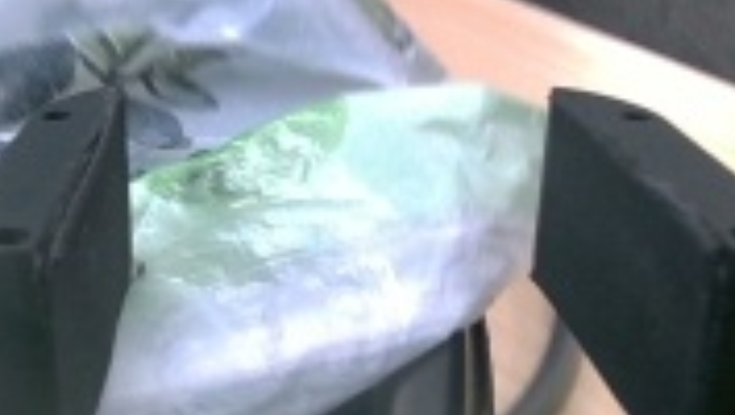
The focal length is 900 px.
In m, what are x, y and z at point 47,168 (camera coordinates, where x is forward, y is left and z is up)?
(0.085, 0.031, 0.004)

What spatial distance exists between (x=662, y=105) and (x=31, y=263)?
0.504 metres

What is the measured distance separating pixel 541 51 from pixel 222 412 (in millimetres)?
503

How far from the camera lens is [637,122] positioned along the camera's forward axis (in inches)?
3.83

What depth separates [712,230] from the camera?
0.078 metres

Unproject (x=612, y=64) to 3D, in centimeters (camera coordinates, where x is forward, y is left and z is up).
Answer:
(56.4, -14.7, 8.9)

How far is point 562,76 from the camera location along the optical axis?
561 millimetres

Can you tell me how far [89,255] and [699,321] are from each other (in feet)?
0.177

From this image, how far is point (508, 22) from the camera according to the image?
0.607 meters

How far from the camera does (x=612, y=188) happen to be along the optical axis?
92mm

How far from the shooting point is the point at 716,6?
64.93 inches

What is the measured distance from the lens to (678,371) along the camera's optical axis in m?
0.083

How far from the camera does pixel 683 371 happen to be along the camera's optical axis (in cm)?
8.3

